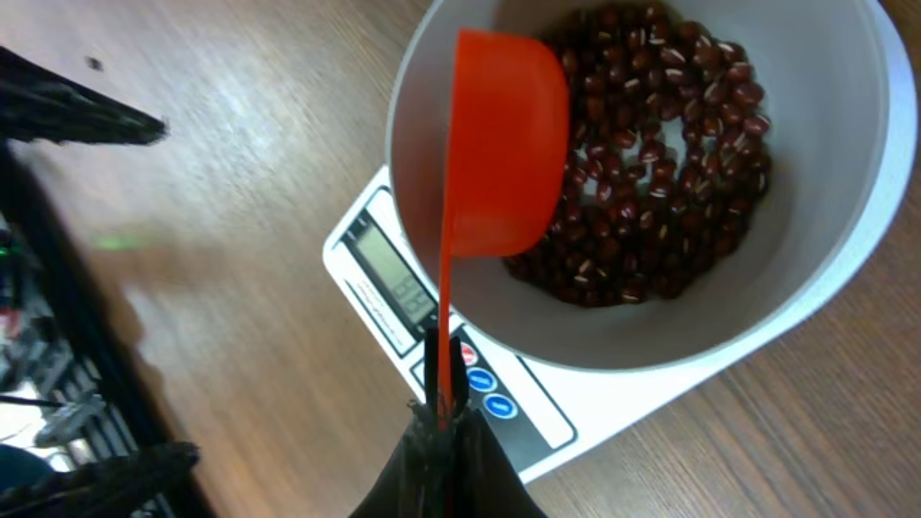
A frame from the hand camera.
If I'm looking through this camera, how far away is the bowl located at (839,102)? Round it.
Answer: ~11 centimetres.
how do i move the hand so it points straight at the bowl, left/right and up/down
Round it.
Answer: 9 centimetres to the right, 6 centimetres up.
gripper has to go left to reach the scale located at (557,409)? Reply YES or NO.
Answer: NO.
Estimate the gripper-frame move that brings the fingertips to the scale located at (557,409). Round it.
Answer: 4 centimetres to the right, 7 centimetres down, 8 centimetres forward.
